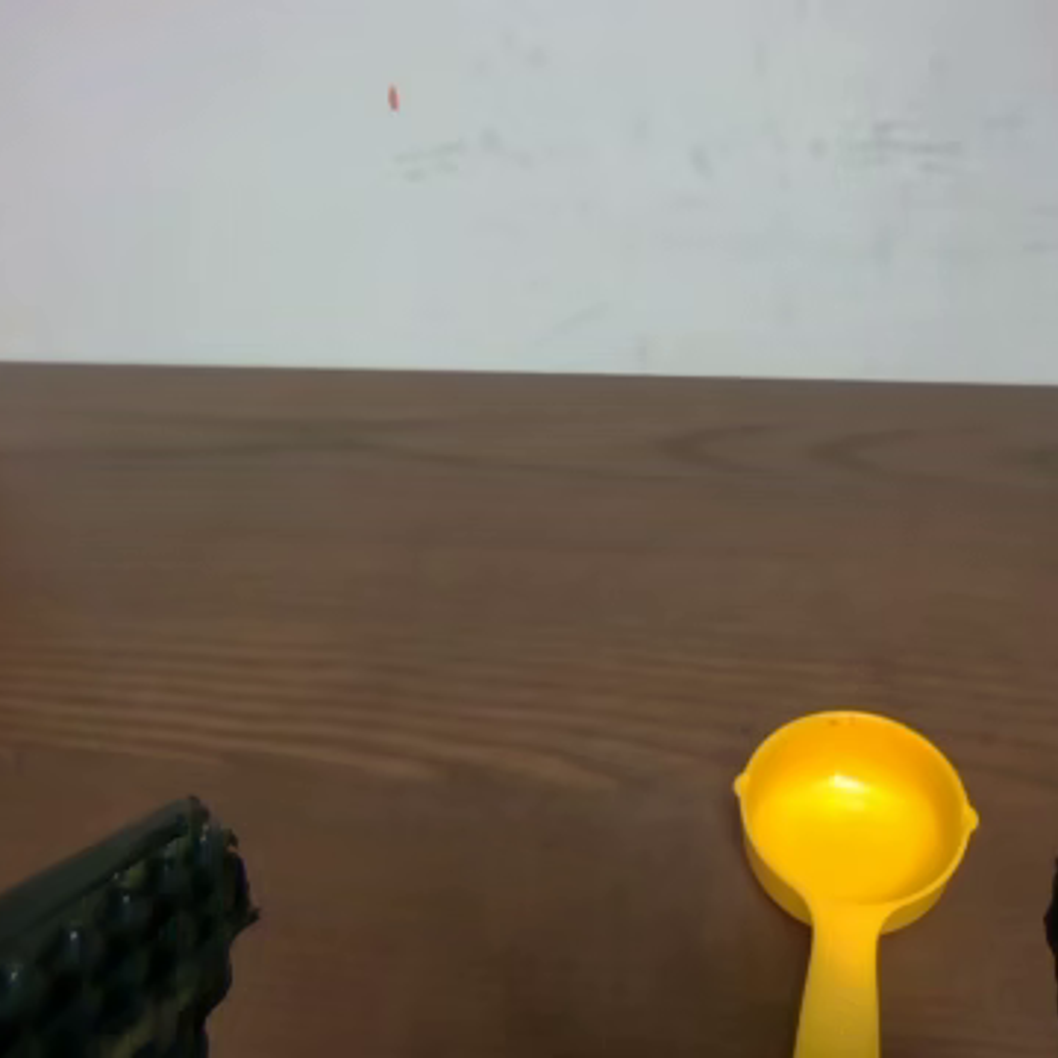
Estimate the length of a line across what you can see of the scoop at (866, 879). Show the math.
Real size: about 5.2 cm
Edge pixels: (777, 900), (960, 858)
Apparent size = sqrt((960 - 777)^2 + (900 - 858)^2) = 188 px
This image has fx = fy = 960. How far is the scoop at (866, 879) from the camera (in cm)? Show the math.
Distance = focal length * real size / apparent size = 960 * 5.2 / 188 = 26.6 cm
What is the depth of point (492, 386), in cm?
60.7
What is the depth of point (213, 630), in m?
0.40
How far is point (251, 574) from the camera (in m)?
0.43
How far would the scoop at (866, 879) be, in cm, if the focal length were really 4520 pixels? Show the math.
Distance = focal length * real size / apparent size = 4520 * 5.2 / 188 = 125.0 cm
